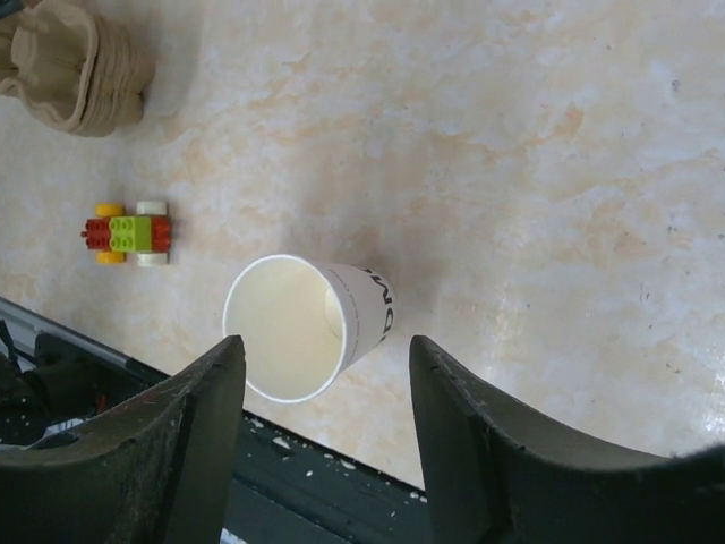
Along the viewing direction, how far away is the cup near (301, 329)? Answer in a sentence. Along the camera's viewing axis, the cup near (301, 329) is 36.6 cm out.
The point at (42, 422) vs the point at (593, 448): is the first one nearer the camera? nope
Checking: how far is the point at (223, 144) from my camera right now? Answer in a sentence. In this image, the depth of the point at (223, 144) is roughly 43.8 cm.
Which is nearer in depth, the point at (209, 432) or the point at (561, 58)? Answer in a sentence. Of the point at (209, 432) and the point at (561, 58), the camera is closer to the point at (209, 432).
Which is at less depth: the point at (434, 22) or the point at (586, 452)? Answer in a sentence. In this photo, of the point at (434, 22) and the point at (586, 452), the one closer to the camera is the point at (586, 452).
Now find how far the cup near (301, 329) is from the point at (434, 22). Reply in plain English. Straight-line distance, the point at (434, 22) to the cup near (301, 329): 24.1 cm.
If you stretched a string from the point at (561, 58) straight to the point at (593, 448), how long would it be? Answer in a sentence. The point at (561, 58) and the point at (593, 448) are 30.7 cm apart.
